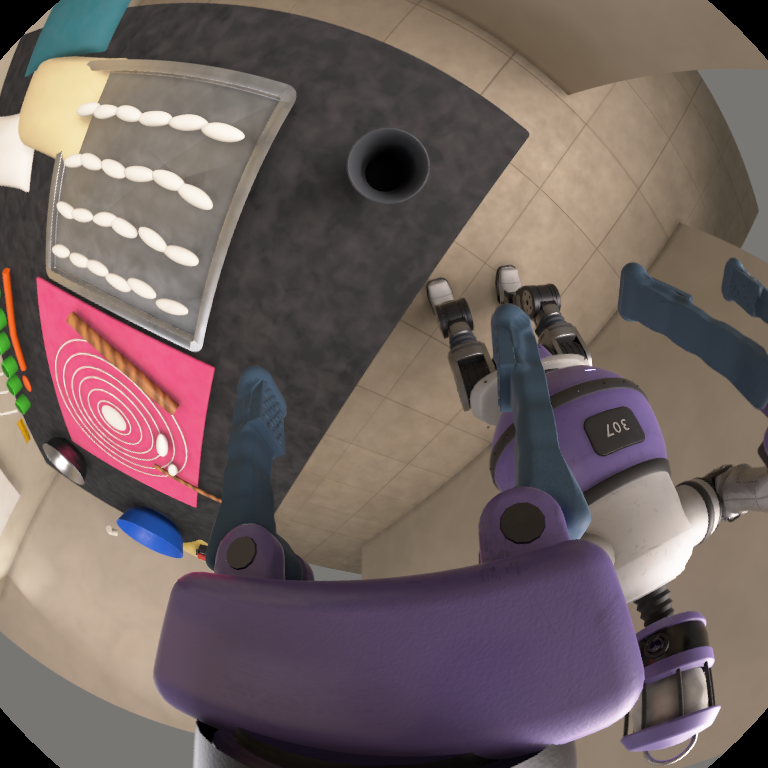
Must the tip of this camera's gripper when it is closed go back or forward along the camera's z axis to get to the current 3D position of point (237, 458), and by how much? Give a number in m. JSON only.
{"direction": "back", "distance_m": 0.042}

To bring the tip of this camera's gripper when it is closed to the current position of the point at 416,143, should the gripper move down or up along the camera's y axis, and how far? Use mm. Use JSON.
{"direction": "up", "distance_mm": 247}

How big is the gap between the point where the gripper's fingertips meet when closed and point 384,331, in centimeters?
51.1

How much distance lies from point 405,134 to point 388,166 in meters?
0.22

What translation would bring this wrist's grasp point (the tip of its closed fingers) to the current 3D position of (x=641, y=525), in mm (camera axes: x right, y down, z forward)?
(387, 223, 165)

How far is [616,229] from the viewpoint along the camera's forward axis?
107.7 cm

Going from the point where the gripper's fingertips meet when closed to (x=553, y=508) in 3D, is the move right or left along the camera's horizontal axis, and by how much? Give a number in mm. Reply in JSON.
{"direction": "right", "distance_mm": 36}

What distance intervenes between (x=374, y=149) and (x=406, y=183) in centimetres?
6.7

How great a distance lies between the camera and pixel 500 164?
16.59 inches

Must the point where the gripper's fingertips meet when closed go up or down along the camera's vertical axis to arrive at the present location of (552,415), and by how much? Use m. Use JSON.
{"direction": "down", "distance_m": 0.020}

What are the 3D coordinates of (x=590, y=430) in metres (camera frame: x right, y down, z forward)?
(0.352, 0.079, 0.429)

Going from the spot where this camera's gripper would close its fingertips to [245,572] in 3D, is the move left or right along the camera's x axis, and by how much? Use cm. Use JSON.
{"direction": "left", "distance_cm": 3.0}

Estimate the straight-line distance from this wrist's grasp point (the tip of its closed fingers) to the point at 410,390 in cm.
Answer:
155.5

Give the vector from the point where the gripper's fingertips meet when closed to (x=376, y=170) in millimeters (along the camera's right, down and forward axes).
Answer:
(-11, -358, 298)

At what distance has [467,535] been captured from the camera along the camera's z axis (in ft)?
5.82

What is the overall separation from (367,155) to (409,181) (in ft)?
0.24

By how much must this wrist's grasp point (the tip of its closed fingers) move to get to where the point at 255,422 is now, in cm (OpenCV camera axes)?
(-4.6, 2.5, -3.0)

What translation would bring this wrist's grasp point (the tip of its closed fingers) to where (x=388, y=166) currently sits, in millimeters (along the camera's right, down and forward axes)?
(10, -364, 294)

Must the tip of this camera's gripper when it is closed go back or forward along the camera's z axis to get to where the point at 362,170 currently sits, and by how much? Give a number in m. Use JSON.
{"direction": "forward", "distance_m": 0.235}

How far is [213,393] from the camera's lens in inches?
28.80
